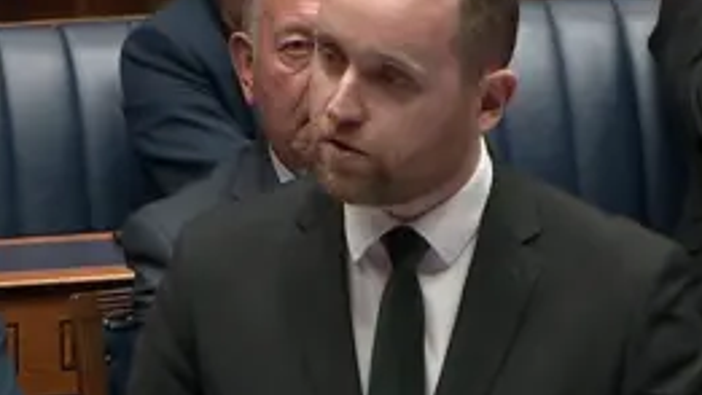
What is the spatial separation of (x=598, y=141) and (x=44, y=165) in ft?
3.03

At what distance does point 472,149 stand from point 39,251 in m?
4.91

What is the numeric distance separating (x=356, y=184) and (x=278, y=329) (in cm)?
19

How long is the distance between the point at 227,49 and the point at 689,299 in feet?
16.0

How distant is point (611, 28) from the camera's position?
35.1 feet

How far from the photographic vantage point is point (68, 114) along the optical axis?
10381 mm

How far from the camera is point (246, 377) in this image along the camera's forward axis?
4.78 m

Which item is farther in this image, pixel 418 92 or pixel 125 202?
pixel 125 202

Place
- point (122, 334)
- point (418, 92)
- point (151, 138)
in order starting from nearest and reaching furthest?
point (418, 92) < point (122, 334) < point (151, 138)

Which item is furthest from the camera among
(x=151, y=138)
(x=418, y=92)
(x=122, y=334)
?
(x=151, y=138)

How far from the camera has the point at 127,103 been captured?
9974 millimetres

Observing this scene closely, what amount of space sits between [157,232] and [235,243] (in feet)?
8.45

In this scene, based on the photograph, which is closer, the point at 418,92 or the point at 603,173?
the point at 418,92

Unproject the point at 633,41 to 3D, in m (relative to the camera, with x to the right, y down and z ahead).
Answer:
(0.46, -0.25, 10.68)

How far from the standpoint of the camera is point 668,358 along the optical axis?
476 centimetres

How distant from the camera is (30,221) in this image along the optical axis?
406 inches

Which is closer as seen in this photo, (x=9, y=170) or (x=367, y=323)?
(x=367, y=323)

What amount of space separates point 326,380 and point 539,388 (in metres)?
0.16

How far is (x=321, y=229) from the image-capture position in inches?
191

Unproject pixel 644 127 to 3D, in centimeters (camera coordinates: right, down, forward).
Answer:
(47, -11, 1063)

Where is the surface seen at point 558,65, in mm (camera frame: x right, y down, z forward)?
(335, -213, 10605)

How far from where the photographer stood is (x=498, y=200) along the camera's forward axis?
4852mm

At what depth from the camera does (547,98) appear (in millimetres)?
10573
